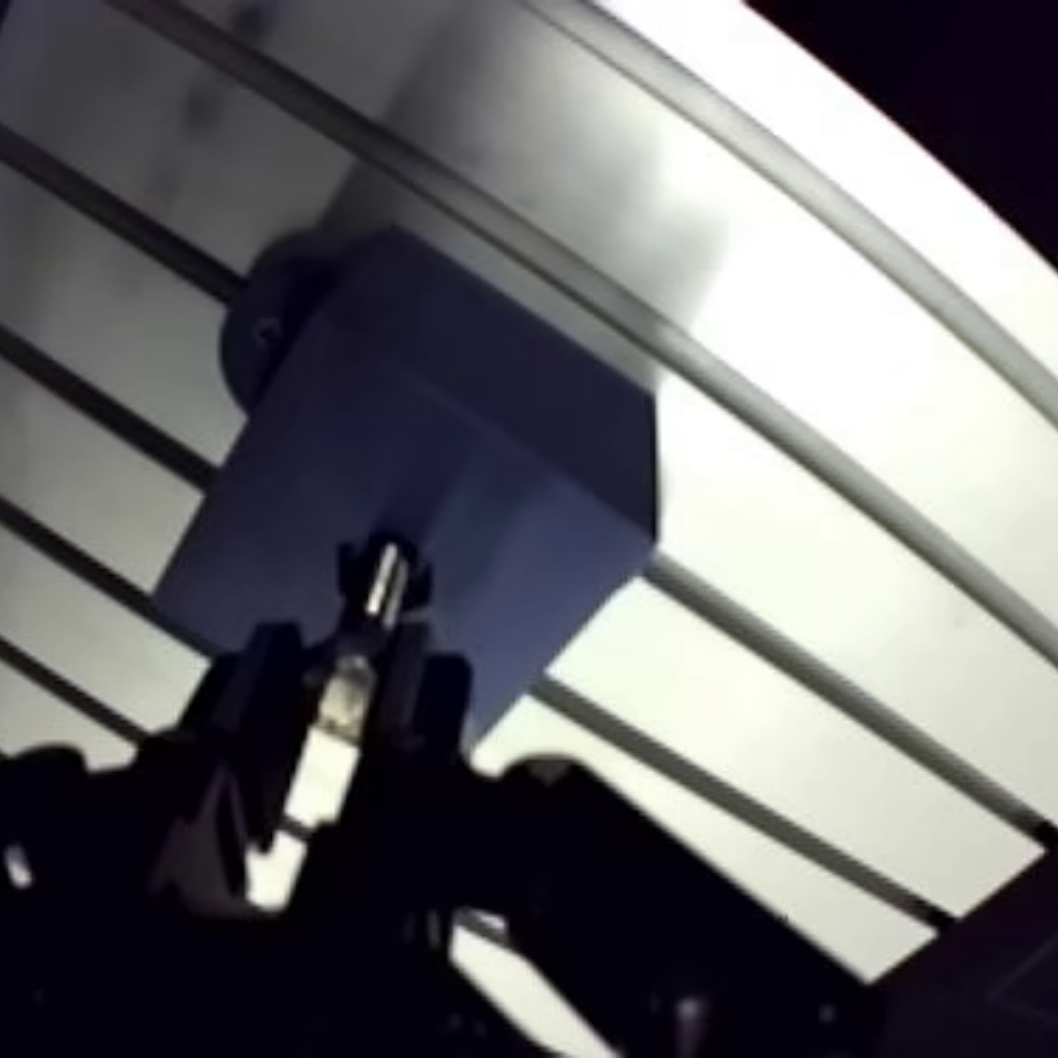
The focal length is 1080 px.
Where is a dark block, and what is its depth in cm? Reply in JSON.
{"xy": [445, 431], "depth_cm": 18.9}
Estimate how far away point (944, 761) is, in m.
0.31
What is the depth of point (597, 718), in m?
0.31
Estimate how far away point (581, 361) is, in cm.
24.1
